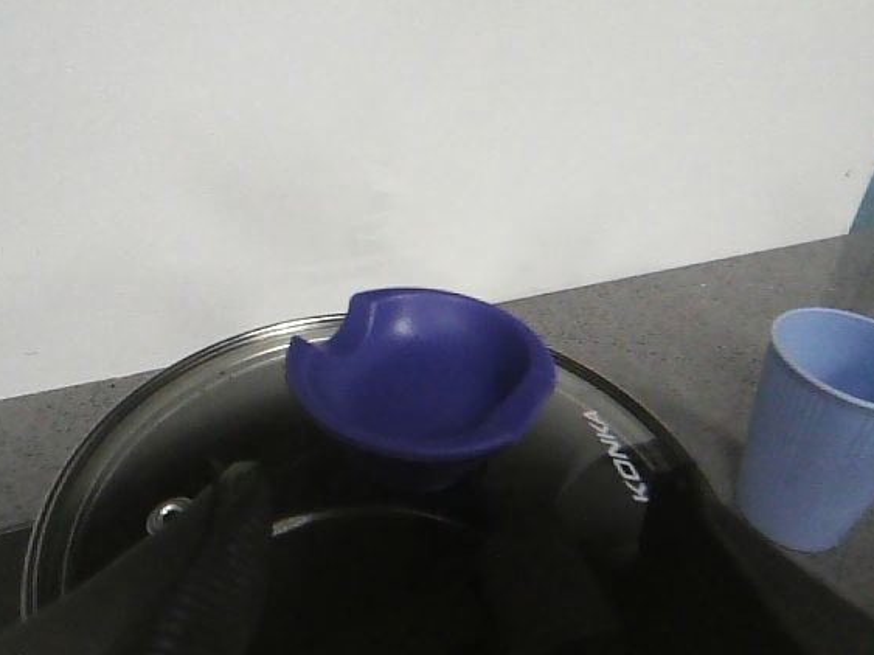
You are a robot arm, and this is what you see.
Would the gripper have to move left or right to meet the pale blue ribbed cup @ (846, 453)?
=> right
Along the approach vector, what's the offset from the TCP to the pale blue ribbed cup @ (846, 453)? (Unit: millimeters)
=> about 201 millimeters
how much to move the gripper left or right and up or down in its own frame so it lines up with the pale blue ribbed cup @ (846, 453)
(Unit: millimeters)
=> 175 millimeters right; 113 millimeters down
